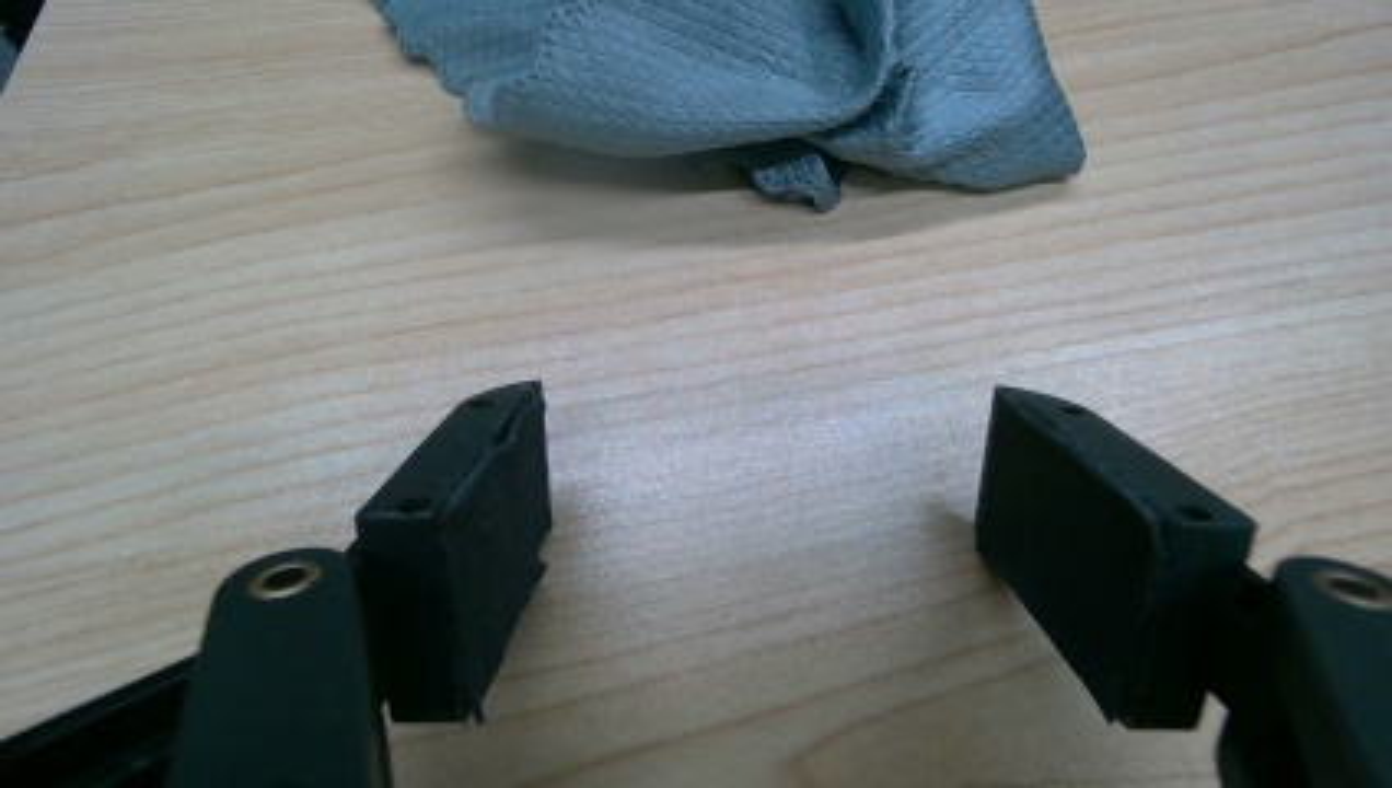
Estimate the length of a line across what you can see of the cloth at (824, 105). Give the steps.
Physical size ≈ 11.5 cm
Edge pixels: (464, 105), (1068, 105)
Apparent size = 1068 - 464 = 604 px
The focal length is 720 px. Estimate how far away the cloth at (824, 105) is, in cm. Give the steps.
Depth = focal length * physical size / apparent size = 720 * 11.5 / 604 = 13.7 cm
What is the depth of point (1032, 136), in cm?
13.7
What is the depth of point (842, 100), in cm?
13.7
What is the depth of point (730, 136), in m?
0.133
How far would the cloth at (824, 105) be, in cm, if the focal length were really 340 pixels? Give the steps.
Depth = focal length * physical size / apparent size = 340 * 11.5 / 604 = 6.5 cm
